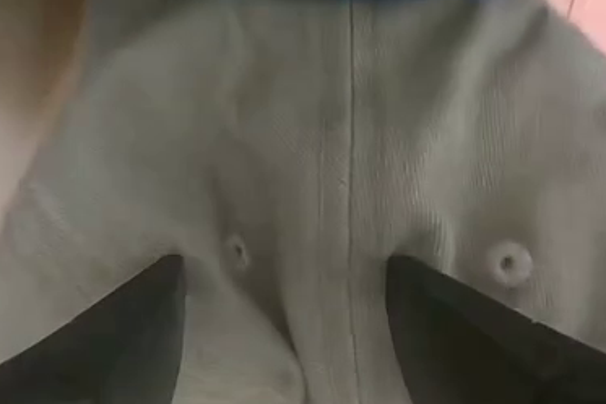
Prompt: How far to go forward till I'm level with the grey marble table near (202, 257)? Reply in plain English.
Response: This image doesn't seem to have a grey marble table in it.

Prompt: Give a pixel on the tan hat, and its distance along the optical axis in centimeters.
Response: (376, 202), 12.5cm

